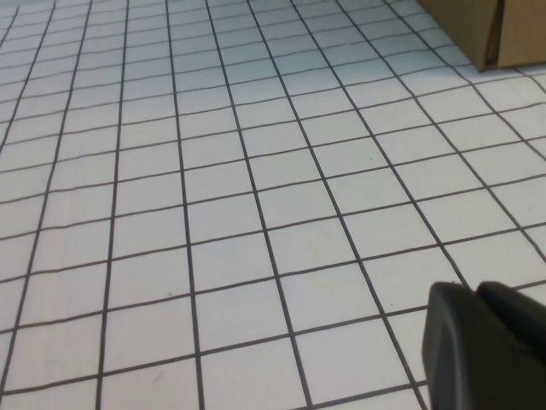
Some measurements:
(1) Estimate the distance between the camera and the spot at pixel column 359, row 96. (in centimetres) Just the number.
Solution: 41.6
(2) Q: distance between the spot at pixel column 182, row 309 and the spot at pixel column 359, row 96? (in centimetres) Just the number.
Solution: 23.2
(3) does the spot at pixel column 481, row 184 sit further than 70 centimetres away from the lens
Solution: No
(4) Report the depth value at the spot at pixel column 182, row 309. (in centimetres) Just the number.
Solution: 27.5
(5) Which sits further from the lens, the spot at pixel column 235, row 243 or the spot at pixel column 520, row 330?
Solution: spot at pixel column 235, row 243
(6) Compute the depth of the spot at pixel column 248, row 385 in camera coordinates. (in centimetres) Just the number.
Solution: 23.9
(7) How far away does the spot at pixel column 43, row 334 sit from the point where this was shot? (in centimetres) Just the number.
Solution: 27.2
